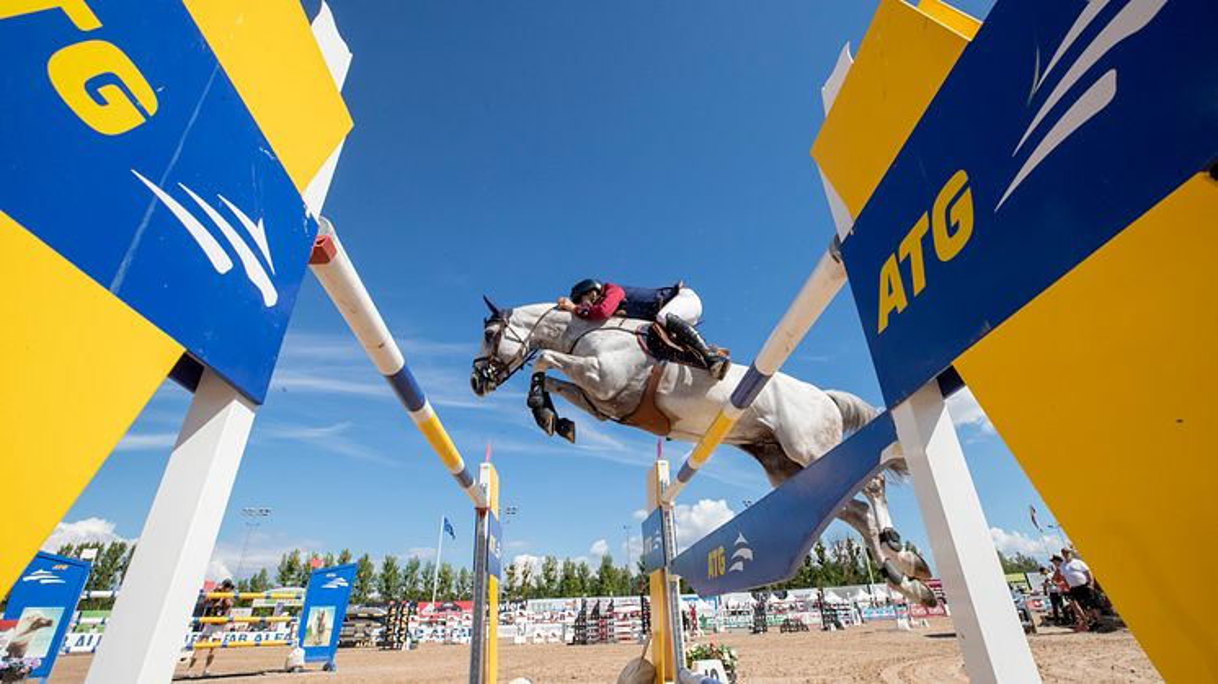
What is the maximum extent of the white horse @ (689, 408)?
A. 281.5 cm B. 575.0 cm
A
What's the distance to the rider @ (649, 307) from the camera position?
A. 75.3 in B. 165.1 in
B
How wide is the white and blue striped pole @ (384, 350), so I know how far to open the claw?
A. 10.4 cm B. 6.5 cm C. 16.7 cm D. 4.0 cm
A
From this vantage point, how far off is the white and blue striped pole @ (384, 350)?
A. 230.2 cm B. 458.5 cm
A
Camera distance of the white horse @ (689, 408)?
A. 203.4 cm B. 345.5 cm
B
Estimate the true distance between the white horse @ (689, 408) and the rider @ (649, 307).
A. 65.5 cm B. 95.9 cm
B
